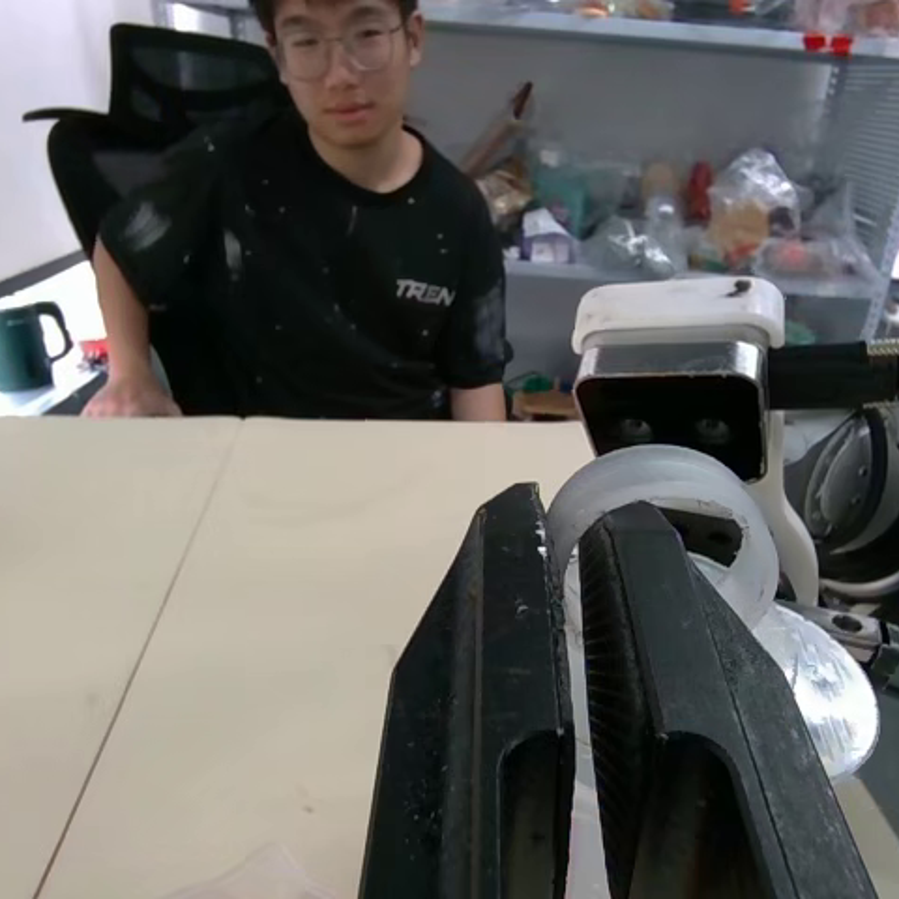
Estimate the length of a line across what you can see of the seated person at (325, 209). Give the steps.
True size ~ 46.5 cm
Edge pixels: (115, 207), (488, 211)
Apparent size = sqrt((488 - 115)**2 + (211 - 207)**2) = 373 px
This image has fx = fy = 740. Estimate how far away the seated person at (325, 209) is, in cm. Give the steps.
Distance from the camera = focal length * true size / apparent size = 740 * 46.5 / 373 = 92.3 cm
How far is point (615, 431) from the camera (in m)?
0.174
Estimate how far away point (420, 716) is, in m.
0.064
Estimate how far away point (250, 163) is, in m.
0.865
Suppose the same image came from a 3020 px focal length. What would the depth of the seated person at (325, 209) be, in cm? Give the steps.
Distance from the camera = focal length * true size / apparent size = 3020 * 46.5 / 373 = 376.5 cm
